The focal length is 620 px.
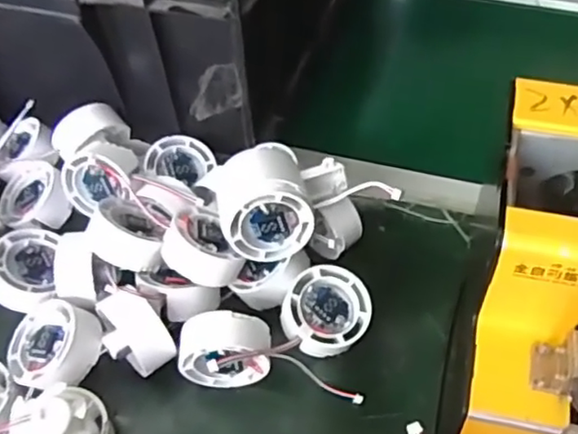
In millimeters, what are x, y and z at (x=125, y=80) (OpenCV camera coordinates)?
(-124, -104, 502)

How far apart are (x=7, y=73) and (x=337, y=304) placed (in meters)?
0.35

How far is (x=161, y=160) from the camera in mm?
488

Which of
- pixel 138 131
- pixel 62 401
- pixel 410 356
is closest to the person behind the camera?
pixel 62 401

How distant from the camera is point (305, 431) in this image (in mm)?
367

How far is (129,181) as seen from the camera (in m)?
0.46

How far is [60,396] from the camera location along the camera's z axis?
14.13 inches

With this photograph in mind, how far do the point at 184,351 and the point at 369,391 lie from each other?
117mm

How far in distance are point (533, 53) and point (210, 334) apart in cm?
124.5

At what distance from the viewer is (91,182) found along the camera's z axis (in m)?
0.47

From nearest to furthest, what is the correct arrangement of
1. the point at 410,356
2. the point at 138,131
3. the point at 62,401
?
the point at 62,401
the point at 410,356
the point at 138,131

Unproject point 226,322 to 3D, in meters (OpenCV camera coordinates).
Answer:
(-0.036, 0.063, 0.370)

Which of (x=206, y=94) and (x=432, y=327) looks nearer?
(x=432, y=327)

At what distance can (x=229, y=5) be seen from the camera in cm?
41.7

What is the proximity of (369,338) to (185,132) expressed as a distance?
22.0cm

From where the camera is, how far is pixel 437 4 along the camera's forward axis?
4.603 ft

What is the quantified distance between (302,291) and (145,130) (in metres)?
0.22

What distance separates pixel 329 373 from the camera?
393 mm

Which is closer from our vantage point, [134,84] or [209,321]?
[209,321]

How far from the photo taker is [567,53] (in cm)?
133.9

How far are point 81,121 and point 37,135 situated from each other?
51mm

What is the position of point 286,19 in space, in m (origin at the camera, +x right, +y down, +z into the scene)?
(0.000, -0.162, 0.526)

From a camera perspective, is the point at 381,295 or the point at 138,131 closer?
the point at 381,295
